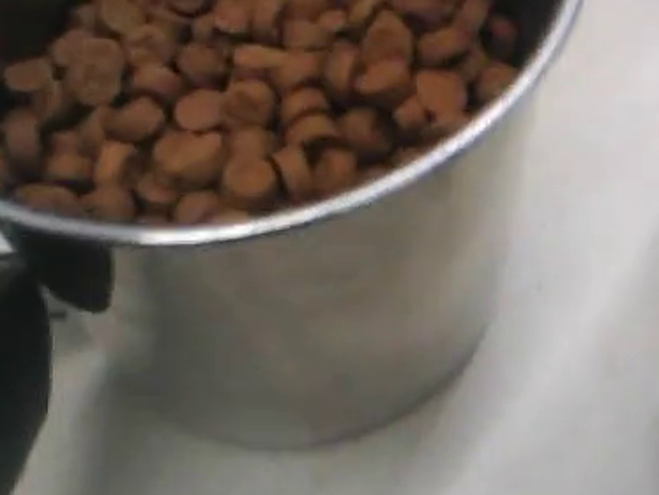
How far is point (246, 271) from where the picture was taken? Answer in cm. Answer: 8.7 centimeters
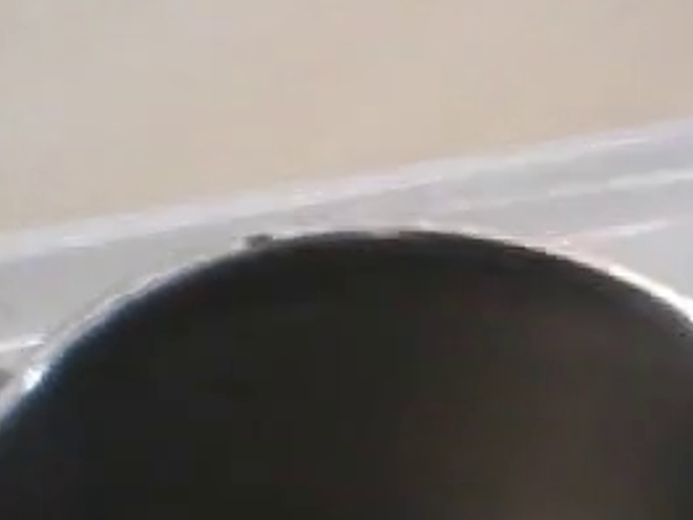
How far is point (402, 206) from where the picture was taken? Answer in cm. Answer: 23.5 centimeters
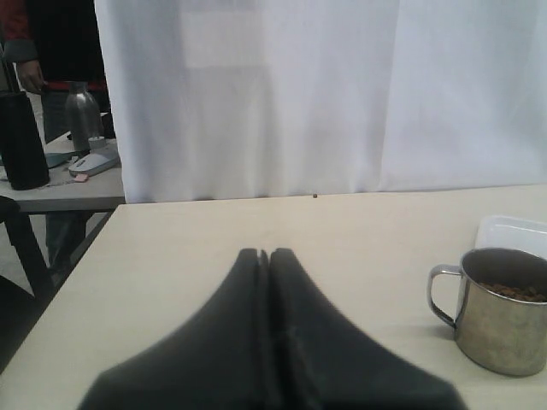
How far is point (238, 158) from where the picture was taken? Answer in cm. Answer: 65.4 centimeters
